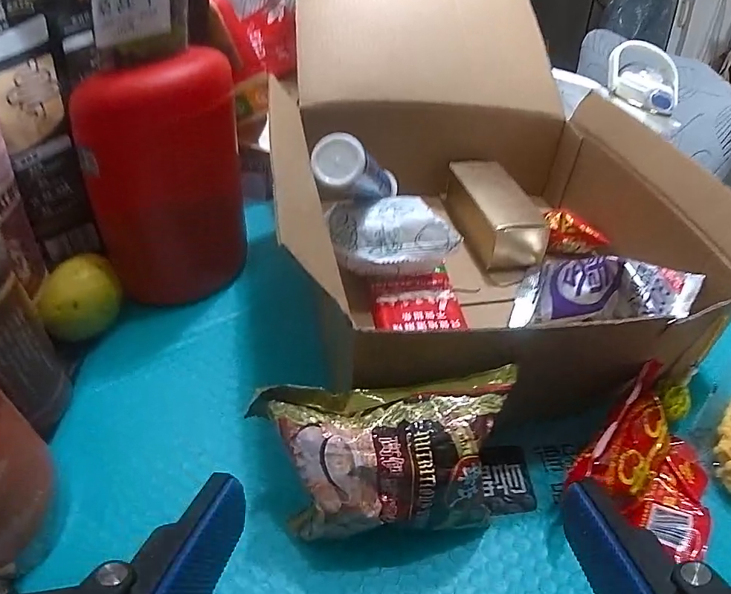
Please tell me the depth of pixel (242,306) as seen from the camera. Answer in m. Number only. 0.289
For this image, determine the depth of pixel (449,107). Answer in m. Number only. 0.339
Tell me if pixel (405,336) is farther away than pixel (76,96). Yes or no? no
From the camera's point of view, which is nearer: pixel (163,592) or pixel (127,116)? pixel (163,592)
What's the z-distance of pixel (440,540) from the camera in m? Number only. 0.175
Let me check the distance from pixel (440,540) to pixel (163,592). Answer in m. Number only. 0.142
